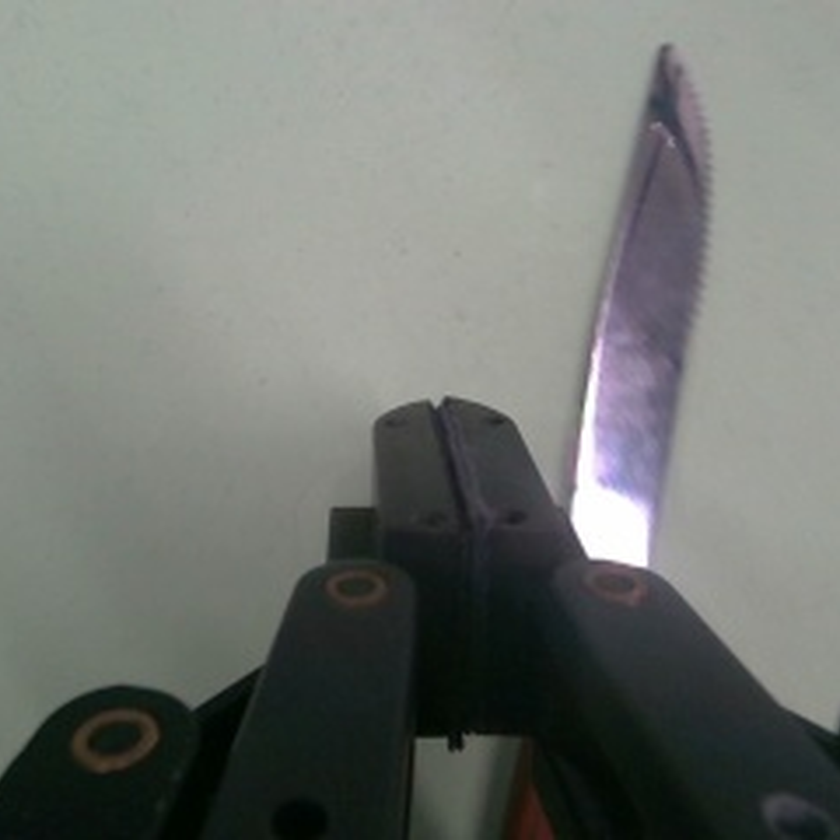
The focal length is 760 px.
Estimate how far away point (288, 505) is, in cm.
13.3
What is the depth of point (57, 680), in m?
0.131
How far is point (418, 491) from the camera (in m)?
0.083
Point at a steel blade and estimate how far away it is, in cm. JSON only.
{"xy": [652, 274], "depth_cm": 13.4}
